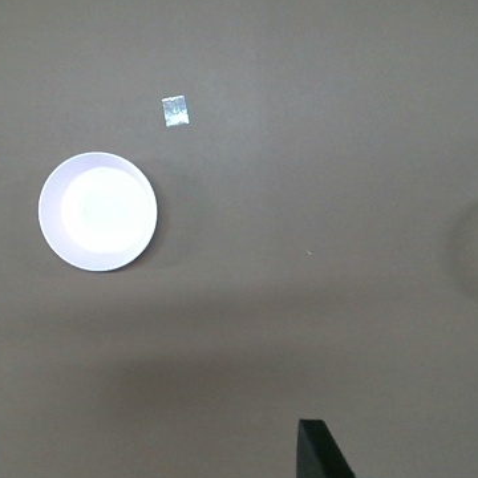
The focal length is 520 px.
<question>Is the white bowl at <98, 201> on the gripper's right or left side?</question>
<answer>Left</answer>
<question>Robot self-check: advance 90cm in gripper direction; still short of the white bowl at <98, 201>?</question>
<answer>No</answer>
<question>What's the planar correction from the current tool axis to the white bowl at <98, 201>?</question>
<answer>7.9cm left, 6.3cm up</answer>
